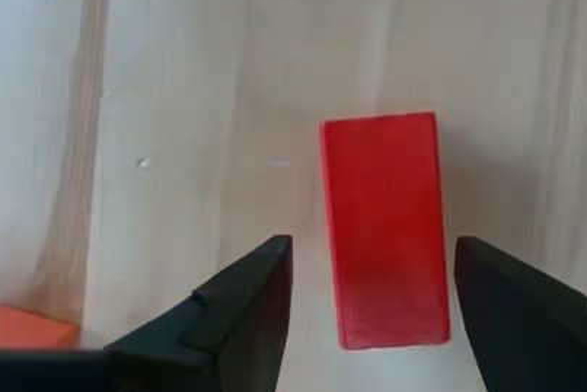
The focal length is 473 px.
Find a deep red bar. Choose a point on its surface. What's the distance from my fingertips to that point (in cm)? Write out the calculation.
Where the fingertips would meet: at (383, 261), depth: about 11.0 cm
Deep red bar: at (380, 229), depth: about 11.9 cm
Ahead = object depth - fingertip depth = 11.9 - 11.0 = 0.9 cm
Right of the fingertips: about 0.0 cm
Down from the fingertips: about -0.6 cm
Straight-line distance = sqrt(ahead^2 + right^2 + down^2) = sqrt(0.9^2 + 0.0^2 + (-0.6)^2) = 1.1 cm
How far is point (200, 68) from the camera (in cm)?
14.9
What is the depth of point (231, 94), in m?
0.149
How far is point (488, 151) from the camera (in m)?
0.147
